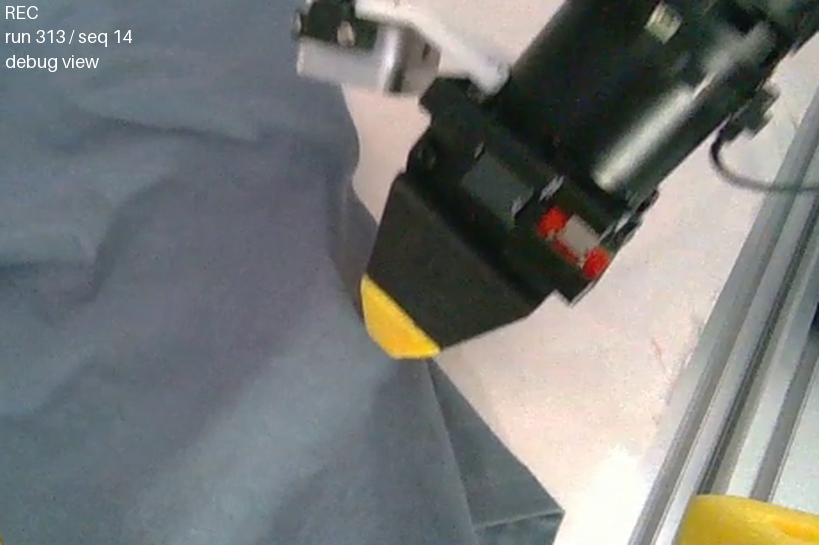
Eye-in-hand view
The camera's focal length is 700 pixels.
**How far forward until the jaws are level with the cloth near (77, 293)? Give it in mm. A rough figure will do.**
190 mm

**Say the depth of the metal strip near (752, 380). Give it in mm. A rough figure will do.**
314 mm

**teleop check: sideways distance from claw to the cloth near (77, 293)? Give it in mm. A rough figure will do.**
107 mm to the left

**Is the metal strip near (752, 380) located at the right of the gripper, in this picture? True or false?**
true

